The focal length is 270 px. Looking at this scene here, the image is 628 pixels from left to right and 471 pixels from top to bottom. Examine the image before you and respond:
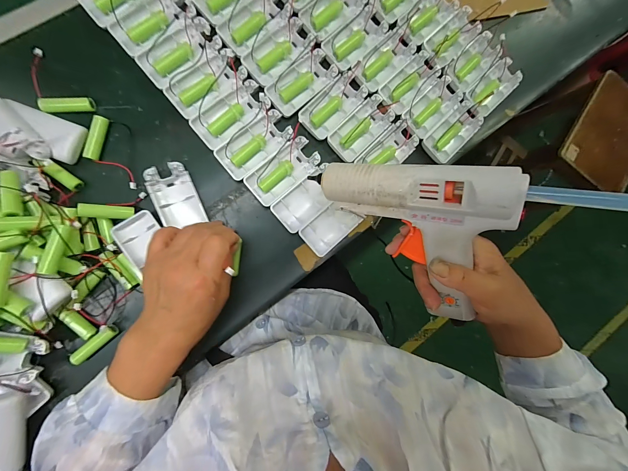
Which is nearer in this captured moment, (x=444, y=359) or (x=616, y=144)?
(x=616, y=144)

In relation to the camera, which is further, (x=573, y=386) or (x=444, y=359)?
(x=444, y=359)

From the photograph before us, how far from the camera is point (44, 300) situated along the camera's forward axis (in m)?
0.267

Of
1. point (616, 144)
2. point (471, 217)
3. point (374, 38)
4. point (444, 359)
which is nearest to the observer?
point (471, 217)

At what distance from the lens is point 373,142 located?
0.360 metres

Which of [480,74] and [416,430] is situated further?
[480,74]

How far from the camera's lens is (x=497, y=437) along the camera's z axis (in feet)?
0.705

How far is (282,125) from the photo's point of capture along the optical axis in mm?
352

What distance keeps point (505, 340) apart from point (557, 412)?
8.7cm

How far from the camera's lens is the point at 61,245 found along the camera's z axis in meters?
0.272

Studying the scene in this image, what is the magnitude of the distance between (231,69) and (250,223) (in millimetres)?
187

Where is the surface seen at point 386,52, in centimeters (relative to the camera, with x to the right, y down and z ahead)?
(9.5, -24.1, 36.1)

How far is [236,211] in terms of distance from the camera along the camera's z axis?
0.344 meters

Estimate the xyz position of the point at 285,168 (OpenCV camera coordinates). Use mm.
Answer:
(-36, -83, 340)

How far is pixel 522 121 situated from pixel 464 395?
3.501ft

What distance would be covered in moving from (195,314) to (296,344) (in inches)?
3.86

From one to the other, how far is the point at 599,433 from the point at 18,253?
585mm

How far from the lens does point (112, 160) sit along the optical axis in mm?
317

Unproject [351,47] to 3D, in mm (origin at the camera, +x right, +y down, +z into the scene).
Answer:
(48, -242, 354)

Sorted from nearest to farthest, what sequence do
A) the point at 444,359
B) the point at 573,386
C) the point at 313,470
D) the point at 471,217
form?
1. the point at 313,470
2. the point at 471,217
3. the point at 573,386
4. the point at 444,359

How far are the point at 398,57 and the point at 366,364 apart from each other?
1.262 ft

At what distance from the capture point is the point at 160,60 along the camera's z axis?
319 mm

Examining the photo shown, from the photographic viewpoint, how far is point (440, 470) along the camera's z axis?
18.4 centimetres
